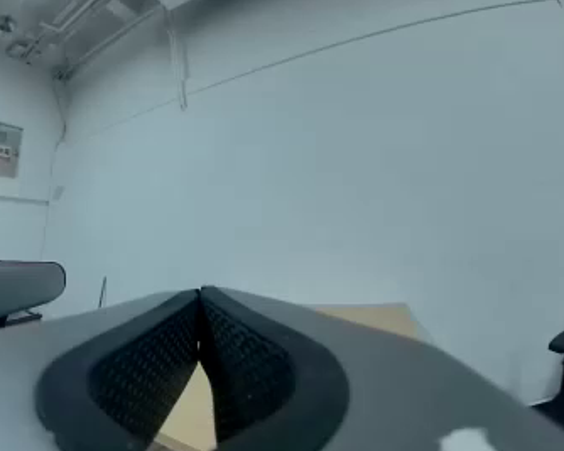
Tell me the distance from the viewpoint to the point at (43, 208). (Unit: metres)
2.30 metres
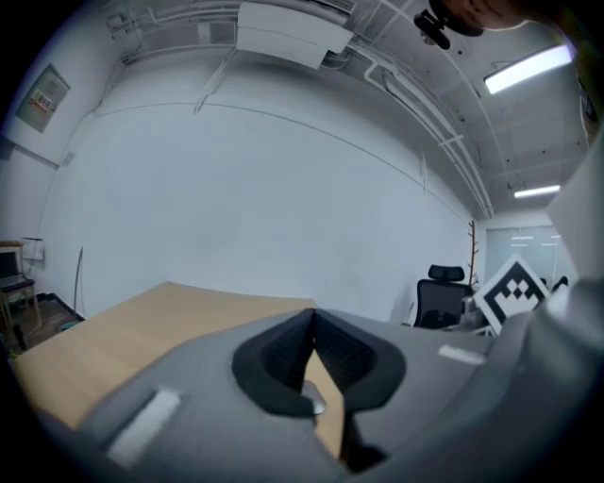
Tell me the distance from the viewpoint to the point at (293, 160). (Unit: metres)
1.13 metres
